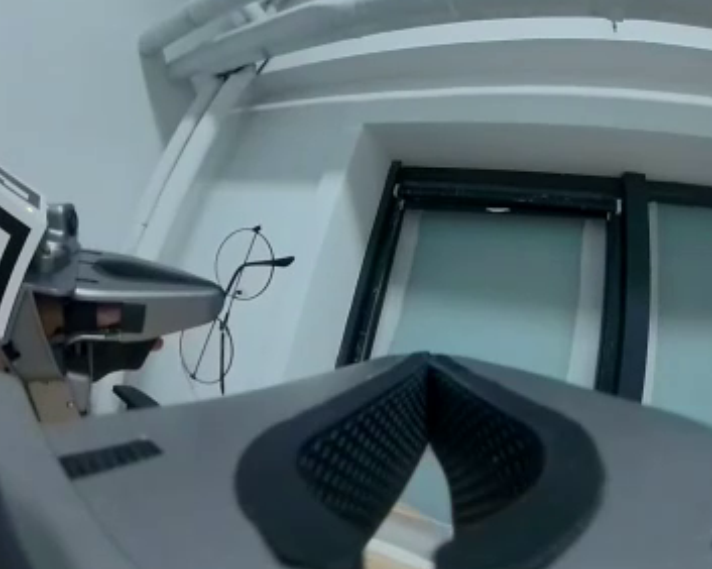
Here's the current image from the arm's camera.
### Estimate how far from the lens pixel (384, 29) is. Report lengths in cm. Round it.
70 cm.

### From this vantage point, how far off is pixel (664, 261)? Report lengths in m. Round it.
Roughly 0.69 m from the viewpoint.

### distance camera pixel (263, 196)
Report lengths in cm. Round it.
113 cm, roughly.

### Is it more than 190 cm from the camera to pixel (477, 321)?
no

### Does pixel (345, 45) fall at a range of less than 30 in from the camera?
no

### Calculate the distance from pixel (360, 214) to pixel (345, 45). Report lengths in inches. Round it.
That's roughly 26 in.

